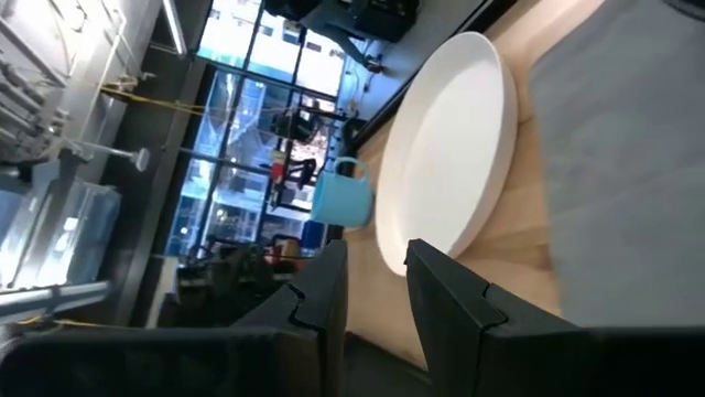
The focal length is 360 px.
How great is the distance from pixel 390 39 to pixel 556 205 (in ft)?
11.617

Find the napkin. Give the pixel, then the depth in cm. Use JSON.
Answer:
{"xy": [617, 165], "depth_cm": 20.0}

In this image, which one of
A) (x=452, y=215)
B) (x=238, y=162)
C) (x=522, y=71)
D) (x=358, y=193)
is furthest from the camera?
(x=238, y=162)

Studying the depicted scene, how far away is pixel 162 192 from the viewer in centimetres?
389.6

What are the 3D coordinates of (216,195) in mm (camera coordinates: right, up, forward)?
(-1529, 27, 4069)

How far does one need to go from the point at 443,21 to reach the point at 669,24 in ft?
8.681

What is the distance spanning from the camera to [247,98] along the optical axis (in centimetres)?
423.3

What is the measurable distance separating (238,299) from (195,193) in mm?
3868

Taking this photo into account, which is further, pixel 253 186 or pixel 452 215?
pixel 253 186

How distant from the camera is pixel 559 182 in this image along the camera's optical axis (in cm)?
23.8

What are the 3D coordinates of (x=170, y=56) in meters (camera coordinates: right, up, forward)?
(-2.087, 1.625, 4.108)

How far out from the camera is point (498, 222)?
0.943 feet

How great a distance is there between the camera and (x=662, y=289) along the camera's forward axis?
166 millimetres

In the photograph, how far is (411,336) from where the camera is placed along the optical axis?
0.381m

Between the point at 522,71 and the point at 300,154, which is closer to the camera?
the point at 522,71

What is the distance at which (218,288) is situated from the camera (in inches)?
19.72

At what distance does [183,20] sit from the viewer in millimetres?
4153

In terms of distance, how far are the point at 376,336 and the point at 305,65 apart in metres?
4.378
